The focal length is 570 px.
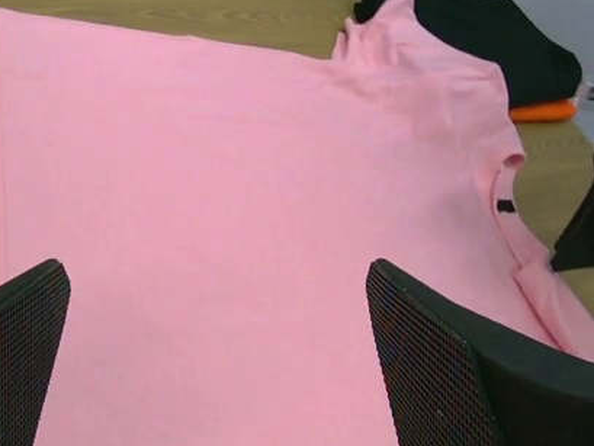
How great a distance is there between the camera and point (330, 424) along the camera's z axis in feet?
1.39

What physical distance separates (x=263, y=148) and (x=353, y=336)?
0.20 metres

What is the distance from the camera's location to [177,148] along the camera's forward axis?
499 millimetres

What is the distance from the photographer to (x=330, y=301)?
1.585ft

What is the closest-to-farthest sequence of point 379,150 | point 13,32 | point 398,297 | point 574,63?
point 398,297 < point 13,32 < point 379,150 < point 574,63

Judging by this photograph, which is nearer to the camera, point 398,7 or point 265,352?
point 265,352

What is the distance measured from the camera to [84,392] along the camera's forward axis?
1.166 feet

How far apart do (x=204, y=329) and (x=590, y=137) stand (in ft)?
2.23

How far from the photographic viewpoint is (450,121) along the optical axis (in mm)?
674

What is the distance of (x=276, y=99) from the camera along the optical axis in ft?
1.95

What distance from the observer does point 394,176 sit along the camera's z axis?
1.999 ft

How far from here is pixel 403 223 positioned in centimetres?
57.6

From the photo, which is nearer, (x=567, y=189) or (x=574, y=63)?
(x=567, y=189)

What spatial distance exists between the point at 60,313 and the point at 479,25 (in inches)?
31.07

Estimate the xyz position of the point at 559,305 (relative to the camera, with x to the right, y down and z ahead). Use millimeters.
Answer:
(265, 83, 608)

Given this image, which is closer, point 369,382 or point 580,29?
point 369,382

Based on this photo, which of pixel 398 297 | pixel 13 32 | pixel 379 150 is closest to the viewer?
pixel 398 297

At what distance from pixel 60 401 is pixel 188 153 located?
0.24m

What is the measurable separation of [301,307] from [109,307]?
15.5 cm

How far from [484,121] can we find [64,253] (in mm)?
513

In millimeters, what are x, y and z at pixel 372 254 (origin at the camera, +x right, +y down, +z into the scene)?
(68, 29, 534)

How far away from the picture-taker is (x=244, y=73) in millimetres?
595

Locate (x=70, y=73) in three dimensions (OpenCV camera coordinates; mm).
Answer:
(-205, -135, 490)
